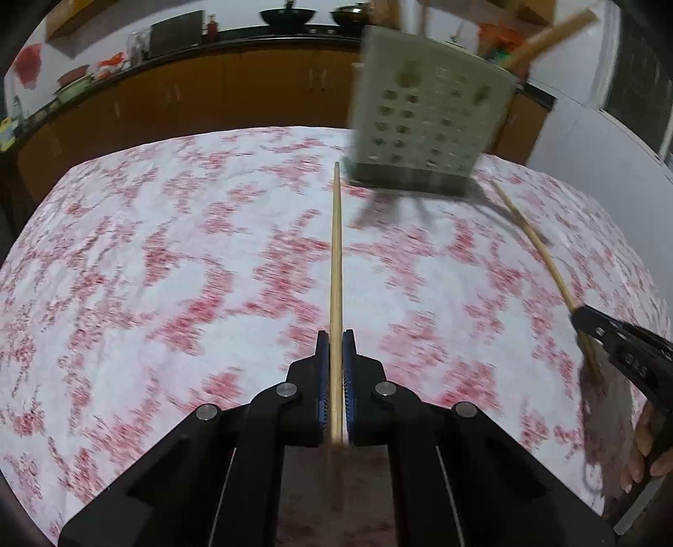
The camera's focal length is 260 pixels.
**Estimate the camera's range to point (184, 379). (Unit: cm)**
Approx. 10.9 cm

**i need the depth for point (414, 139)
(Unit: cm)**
Approx. 19.3 cm

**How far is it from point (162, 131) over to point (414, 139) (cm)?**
Approx. 153.2 cm

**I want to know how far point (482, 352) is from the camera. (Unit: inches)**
Approx. 5.3 in

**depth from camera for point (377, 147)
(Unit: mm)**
Approx. 200 mm

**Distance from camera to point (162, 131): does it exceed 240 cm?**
No

